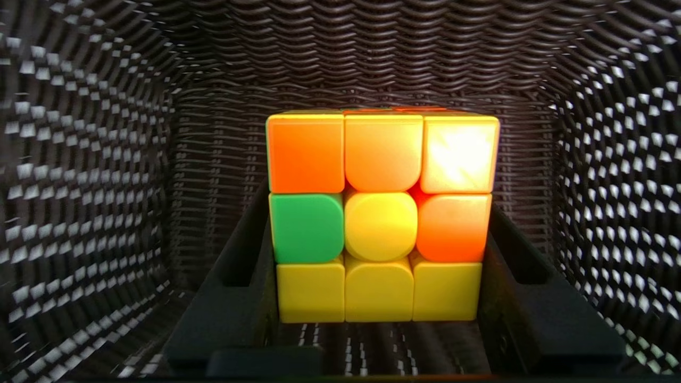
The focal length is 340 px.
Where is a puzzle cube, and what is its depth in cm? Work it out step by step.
Position in the image: (379, 213)
Edges: (345, 226), (417, 226)
Size in the image = 417 - 345 = 72 px
Actual size ~ 2.0 cm
Depth = focal length * actual size / size in the image = 340 * 2.0 / 72 = 9.4 cm
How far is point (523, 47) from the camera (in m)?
0.170
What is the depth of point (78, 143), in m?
0.150
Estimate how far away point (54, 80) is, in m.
0.139
